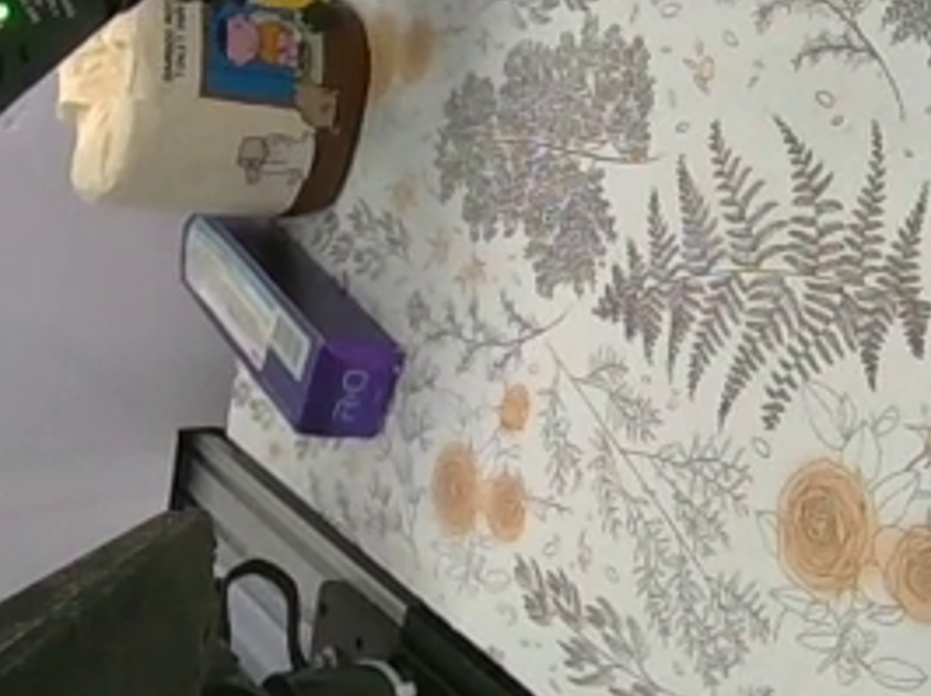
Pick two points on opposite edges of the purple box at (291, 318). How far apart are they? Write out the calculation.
True size ≈ 5.7 cm
Edges: (246, 364), (330, 280)
Size in pixels = sqrt((330 - 246)^2 + (364 - 280)^2) = 119 px
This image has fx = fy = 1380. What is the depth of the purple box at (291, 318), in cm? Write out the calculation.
Depth = focal length * true size / size in pixels = 1380 * 5.7 / 119 = 66.1 cm
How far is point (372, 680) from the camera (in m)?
0.578
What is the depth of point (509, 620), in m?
0.544
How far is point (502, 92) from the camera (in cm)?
56.8
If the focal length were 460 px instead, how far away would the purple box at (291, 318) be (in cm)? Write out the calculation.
Depth = focal length * true size / size in pixels = 460 * 5.7 / 119 = 22.0 cm
